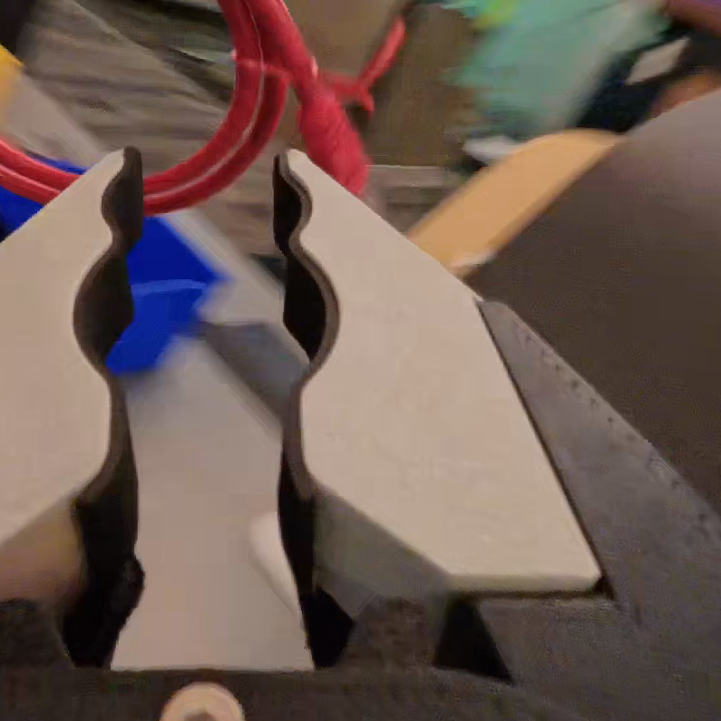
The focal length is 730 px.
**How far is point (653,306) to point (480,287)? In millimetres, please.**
roughly 101 millimetres

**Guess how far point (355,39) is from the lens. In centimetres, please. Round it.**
roughly 331 centimetres

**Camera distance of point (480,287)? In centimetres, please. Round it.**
roughly 52 centimetres

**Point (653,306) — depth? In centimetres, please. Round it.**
roughly 50 centimetres

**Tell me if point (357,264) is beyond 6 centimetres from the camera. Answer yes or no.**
yes

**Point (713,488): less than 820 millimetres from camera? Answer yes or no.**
yes

